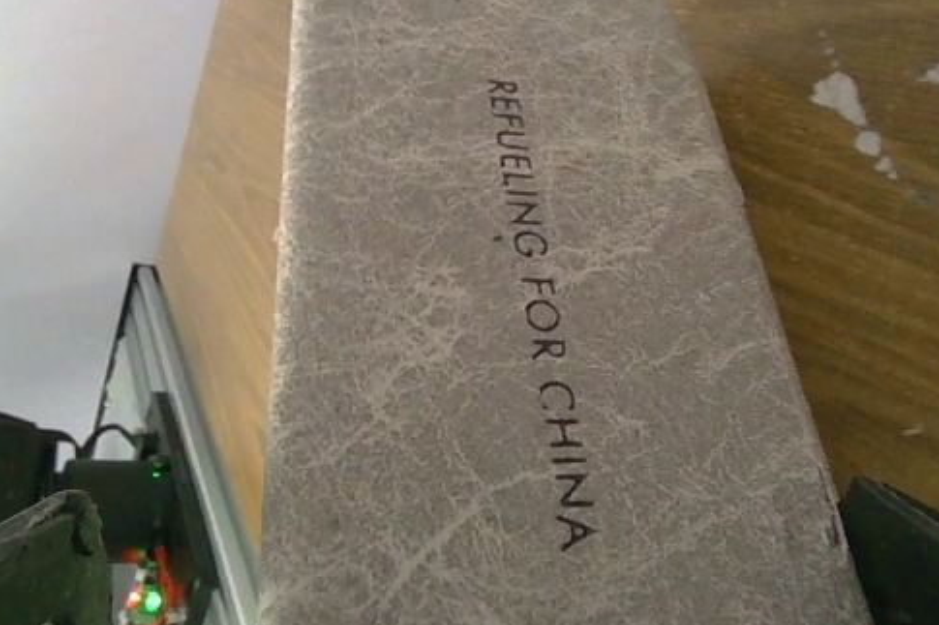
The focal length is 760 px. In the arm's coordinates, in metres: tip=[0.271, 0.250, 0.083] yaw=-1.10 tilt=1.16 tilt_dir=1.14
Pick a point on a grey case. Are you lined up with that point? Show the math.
Grey case: pixel (550, 513)
Where the gripper would land if lowered vertically: (469, 530)
Error right in the image ≈ 0.016 m
Error up in the image ≈ 0.002 m
Image right, in the arm's axes = (cos(yaw), sin(yaw)) = (cos(-1.10), sin(-1.10)) = (0.454, -0.891)
Image up, in the arm's axes = (-sin(yaw), cos(yaw)) = (0.891, 0.454)
Move = error right × image right + error up × image up = 0.016 × (0.454, -0.891) + 0.002 × (0.891, 0.454) = (0.009, -0.013) m
New position = tip + move = (0.271, 0.250) + (0.009, -0.013) = (0.280, 0.237) m
Distance to move = √(0.009² + (-0.013)²) = 0.016 m
Lined up (within 0.02 m)? 0.016 < 0.02, so yes
